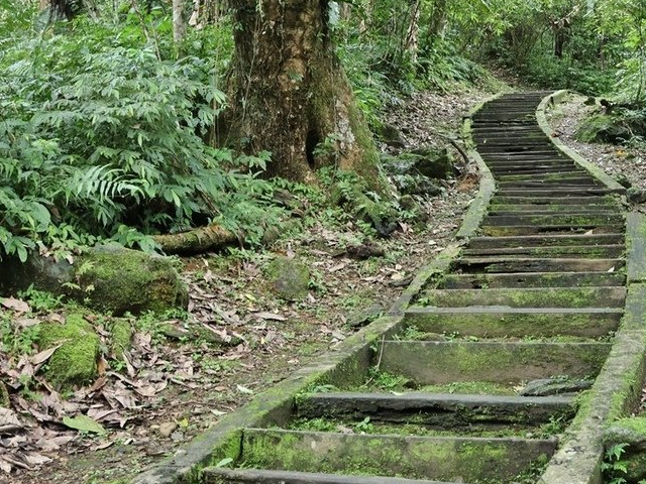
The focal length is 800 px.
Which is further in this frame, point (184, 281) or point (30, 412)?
point (184, 281)

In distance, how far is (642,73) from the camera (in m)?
16.5

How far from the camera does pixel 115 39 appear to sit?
24.3 feet

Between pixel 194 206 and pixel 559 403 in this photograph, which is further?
pixel 194 206

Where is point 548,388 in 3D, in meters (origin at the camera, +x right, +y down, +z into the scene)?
(1.31, 0.85, 4.61)

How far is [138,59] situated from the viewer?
6517 millimetres

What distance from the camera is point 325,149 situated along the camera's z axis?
873 cm

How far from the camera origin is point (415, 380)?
5.36 meters

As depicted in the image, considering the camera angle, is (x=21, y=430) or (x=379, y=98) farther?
(x=379, y=98)

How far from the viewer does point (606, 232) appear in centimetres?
826

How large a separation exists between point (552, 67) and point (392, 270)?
23.9 meters

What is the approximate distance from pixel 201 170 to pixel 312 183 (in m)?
1.95

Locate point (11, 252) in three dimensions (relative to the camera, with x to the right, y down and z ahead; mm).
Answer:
(-1923, 64, 5084)

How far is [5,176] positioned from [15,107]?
67cm

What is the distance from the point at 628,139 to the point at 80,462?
1291 centimetres

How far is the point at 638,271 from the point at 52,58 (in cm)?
522

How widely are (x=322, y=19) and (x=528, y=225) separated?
125 inches

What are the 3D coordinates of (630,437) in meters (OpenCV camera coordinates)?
(1.38, 0.88, 3.55)

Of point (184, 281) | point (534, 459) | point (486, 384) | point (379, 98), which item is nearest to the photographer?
point (534, 459)

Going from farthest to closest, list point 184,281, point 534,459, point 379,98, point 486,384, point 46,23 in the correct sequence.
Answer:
point 379,98
point 46,23
point 184,281
point 486,384
point 534,459

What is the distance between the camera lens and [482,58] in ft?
101

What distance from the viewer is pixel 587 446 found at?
11.6 ft

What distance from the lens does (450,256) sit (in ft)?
24.9
